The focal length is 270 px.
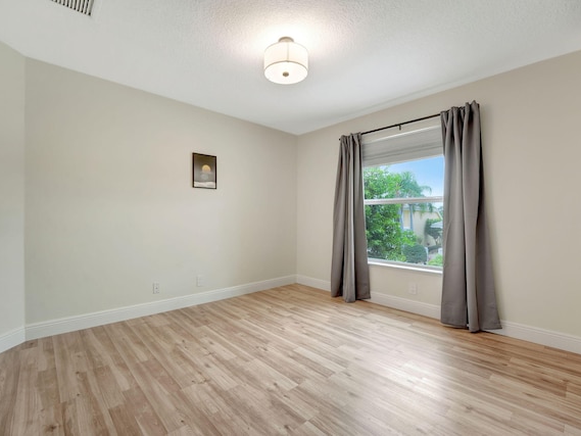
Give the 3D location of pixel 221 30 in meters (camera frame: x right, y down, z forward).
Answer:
(-0.53, -1.41, 1.98)

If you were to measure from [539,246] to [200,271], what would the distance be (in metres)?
3.54

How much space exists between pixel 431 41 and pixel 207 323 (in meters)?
3.27

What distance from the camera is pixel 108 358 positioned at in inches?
80.1

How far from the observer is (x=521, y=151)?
2.52 m

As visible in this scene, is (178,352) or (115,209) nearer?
(178,352)

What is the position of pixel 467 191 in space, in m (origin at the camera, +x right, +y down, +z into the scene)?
(1.75, -0.26, 2.70)

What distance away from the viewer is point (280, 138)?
172 inches

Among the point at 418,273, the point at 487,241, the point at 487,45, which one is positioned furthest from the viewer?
the point at 418,273

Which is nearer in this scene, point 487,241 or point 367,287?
point 487,241

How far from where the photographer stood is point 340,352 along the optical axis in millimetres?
2220

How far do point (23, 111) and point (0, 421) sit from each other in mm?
2346

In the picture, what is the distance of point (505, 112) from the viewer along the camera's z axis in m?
2.59

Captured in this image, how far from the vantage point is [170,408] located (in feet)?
4.99

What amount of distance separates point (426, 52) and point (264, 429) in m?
2.96

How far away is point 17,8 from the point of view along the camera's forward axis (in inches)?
69.1

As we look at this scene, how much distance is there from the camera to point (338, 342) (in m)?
2.40

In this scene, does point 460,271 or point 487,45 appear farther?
point 460,271

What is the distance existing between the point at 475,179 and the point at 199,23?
9.15 feet

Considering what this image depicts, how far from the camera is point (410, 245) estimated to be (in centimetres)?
333

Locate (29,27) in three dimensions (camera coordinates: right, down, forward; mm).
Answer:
(-1972, -1437, 1932)

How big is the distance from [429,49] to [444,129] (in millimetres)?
936

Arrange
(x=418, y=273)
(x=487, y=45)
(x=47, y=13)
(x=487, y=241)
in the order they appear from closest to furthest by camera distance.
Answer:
(x=47, y=13) → (x=487, y=45) → (x=487, y=241) → (x=418, y=273)
